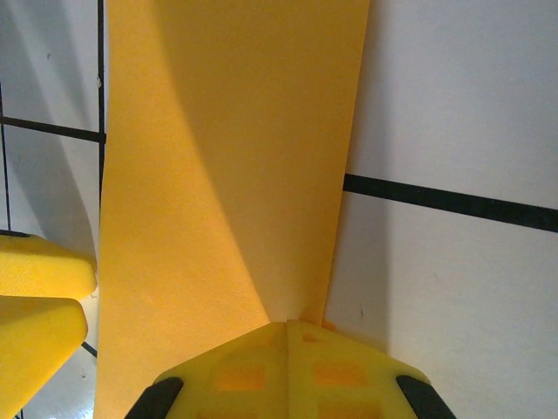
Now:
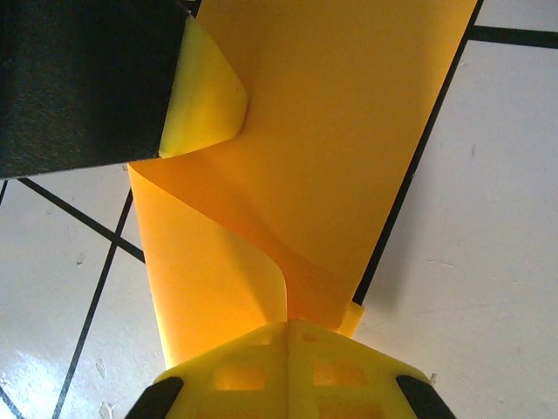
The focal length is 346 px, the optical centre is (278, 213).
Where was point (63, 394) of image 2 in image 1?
out of view
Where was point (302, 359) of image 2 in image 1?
on the gripper
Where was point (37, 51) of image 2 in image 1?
out of view
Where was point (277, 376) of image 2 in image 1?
on the gripper
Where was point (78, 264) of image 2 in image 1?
[83, 377]
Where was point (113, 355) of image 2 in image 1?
out of view
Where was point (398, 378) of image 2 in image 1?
on the gripper
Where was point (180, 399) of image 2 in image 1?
on the gripper
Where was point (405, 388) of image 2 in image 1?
on the gripper
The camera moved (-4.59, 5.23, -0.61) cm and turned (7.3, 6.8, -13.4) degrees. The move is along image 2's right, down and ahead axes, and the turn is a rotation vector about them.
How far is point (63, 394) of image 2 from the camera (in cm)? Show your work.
Same point in image 1: out of view, so can't triangulate
Estimated depth ≈ 14.9 cm
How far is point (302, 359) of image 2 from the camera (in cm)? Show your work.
Same point in image 1: it moves with the camera, so can't triangulate
Estimated depth ≈ 6.9 cm
